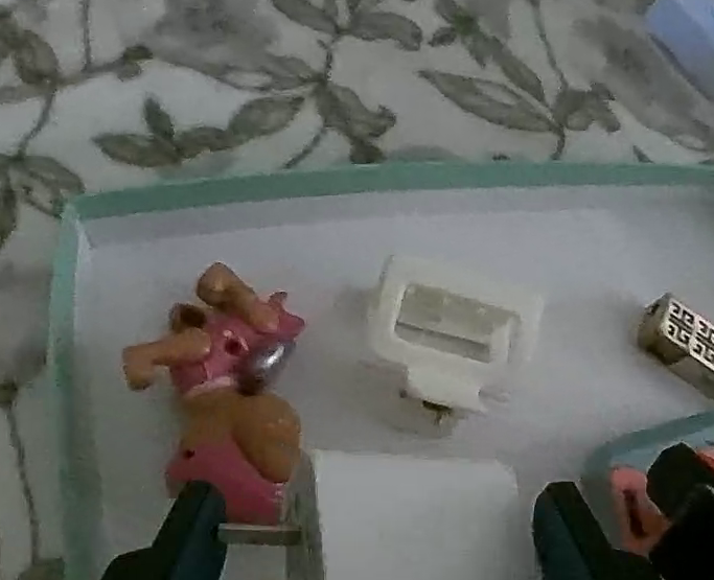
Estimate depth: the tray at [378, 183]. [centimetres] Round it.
22 centimetres
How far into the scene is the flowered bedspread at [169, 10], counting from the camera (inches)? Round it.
10 inches
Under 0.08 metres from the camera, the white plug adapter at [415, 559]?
no
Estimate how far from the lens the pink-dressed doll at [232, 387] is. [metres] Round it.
0.18 metres
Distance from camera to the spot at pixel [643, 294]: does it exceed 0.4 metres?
no
